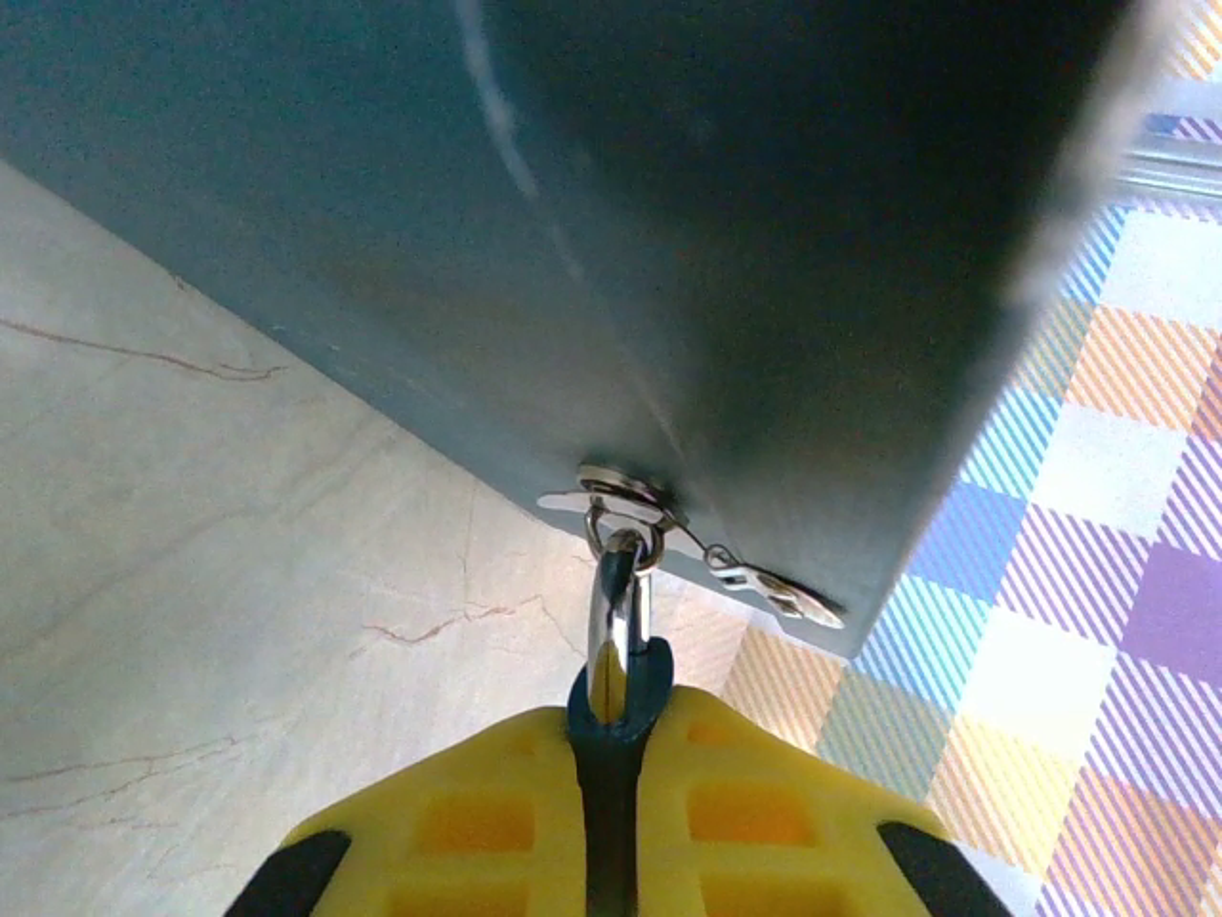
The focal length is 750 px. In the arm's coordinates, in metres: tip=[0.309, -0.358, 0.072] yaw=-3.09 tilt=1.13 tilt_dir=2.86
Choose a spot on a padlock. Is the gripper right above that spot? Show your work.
Padlock: pixel (631, 673)
Spot straight below the gripper: (295, 597)
Gap right in the image ~ 0.005 m
Gap up in the image ~ 0.011 m (as if seen from straight overhead; perspective puts the point's pixel below the landing spot)
Image right, in the arm's axes = (cos(yaw), sin(yaw)) = (cos(-3.09), sin(-3.09)) = (-0.999, -0.052)
Image up, in the arm's axes = (-sin(yaw), cos(yaw)) = (0.052, -0.999)
Move = gap right * image right + gap up * image up = 0.005 * (-0.999, -0.052) + 0.011 * (0.052, -0.999) = (-0.004, -0.011) m
Goal = tip + move = (0.309, -0.358) + (-0.004, -0.011) = (0.305, -0.369) m
Distance to move = sqrt((-0.004)**2 + (-0.011)**2) = 0.012 m
Lined up (within 0.02 m)? 0.012 < 0.02, so yes
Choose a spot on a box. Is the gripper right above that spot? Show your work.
Box: pixel (575, 230)
Spot straight below the gripper: (295, 597)
Gap right in the image ~ 0.000 m
Gap up in the image ~ 0.067 m
Image right, in the arm's axes = (cos(yaw), sin(yaw)) = (cos(-3.09), sin(-3.09)) = (-0.999, -0.052)
Image up, in the arm's axes = (-sin(yaw), cos(yaw)) = (0.052, -0.999)
Move = gap right * image right + gap up * image up = 0.000 * (-0.999, -0.052) + 0.067 * (0.052, -0.999) = (0.003, -0.067) m
Goal = tip + move = (0.309, -0.358) + (0.003, -0.067) = (0.312, -0.425) m
Distance to move = sqrt(0.003**2 + (-0.067)**2) = 0.067 m
Lined up (within 0.02 m)? 0.067 >= 0.02, so no
